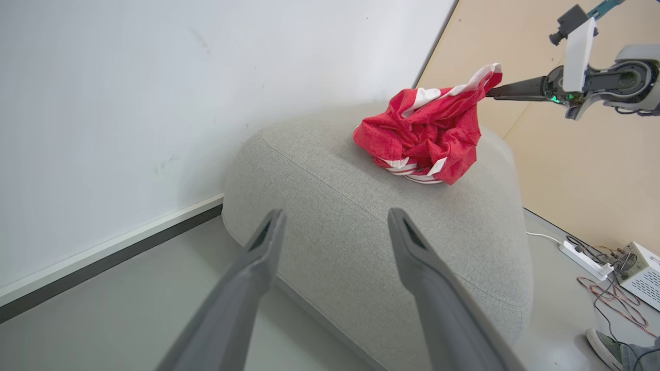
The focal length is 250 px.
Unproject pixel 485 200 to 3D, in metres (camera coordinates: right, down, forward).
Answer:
(0.290, 0.007, 0.464)

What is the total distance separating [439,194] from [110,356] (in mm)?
616

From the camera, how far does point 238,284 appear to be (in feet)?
0.243

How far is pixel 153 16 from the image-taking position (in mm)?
342

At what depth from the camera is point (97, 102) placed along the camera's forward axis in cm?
34.3

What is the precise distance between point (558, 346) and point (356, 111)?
93.2cm

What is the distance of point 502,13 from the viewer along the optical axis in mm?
1181

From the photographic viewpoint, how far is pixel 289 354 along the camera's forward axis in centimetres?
49.6

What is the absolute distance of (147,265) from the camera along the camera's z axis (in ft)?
1.771

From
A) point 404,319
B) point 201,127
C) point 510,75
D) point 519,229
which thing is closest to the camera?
point 404,319

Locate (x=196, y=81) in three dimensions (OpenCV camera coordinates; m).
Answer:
(-0.242, -0.209, 0.451)

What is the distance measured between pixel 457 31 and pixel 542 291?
1310 mm

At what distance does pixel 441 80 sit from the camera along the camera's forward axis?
145.0 cm

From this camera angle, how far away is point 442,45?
4.510ft

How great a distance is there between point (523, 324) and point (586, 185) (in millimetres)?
1374

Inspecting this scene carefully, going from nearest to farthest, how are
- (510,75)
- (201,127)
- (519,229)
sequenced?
1. (519,229)
2. (201,127)
3. (510,75)

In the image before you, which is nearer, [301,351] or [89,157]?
[89,157]

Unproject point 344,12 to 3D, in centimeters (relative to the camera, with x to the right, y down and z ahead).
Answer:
(4.0, -50.0, 67.3)

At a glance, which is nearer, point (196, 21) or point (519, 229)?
point (196, 21)

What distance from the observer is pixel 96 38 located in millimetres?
303

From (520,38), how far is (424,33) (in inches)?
18.13

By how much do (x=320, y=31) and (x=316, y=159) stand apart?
42.0 cm

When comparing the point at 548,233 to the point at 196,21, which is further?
the point at 548,233
